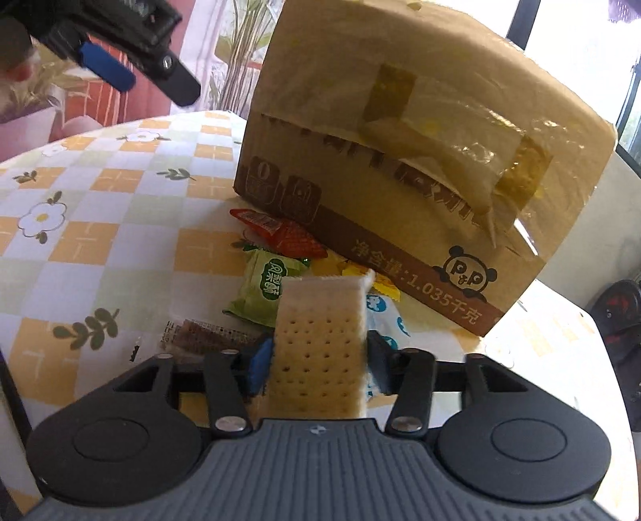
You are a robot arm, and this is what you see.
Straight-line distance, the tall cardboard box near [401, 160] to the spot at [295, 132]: 94 mm.
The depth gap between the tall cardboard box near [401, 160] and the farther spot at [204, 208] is 66 mm.
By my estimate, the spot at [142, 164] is 304 mm from the camera.
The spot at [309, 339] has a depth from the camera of 123 mm.
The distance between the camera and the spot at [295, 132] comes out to 238 mm.
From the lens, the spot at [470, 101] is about 163 mm away.
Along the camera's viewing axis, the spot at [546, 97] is 133 mm out.
